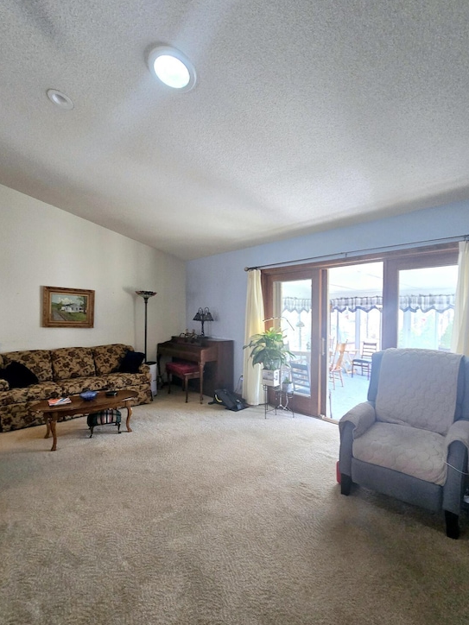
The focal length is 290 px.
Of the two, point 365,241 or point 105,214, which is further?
point 105,214

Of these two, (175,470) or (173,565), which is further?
(175,470)

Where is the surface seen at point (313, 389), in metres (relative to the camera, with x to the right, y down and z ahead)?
(1.10, 1.08, 3.90)

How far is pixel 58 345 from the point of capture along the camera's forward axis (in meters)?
4.60

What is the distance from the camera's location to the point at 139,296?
550 centimetres

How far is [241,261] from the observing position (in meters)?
4.85

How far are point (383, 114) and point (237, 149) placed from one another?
3.60 ft

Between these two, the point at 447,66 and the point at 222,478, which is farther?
the point at 222,478

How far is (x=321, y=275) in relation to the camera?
3820mm

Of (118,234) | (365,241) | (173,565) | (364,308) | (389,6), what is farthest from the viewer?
(364,308)

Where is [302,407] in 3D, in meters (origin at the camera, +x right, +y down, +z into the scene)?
(0.98, 1.37, 4.02)

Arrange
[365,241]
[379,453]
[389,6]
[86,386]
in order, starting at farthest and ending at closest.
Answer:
[86,386] > [365,241] > [379,453] > [389,6]

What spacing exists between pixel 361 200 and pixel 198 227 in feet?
7.32

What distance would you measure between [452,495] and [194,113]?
9.89 ft

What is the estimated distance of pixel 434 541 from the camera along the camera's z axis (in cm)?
164

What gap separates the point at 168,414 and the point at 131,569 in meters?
2.52

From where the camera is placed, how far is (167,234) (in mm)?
4709

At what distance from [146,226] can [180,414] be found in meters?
2.87

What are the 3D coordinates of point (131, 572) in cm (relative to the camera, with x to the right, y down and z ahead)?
(-54, 138, 150)

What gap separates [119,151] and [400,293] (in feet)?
10.3

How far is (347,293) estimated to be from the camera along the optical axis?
7257mm

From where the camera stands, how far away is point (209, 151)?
2477 mm

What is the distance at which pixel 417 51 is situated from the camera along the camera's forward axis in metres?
1.36
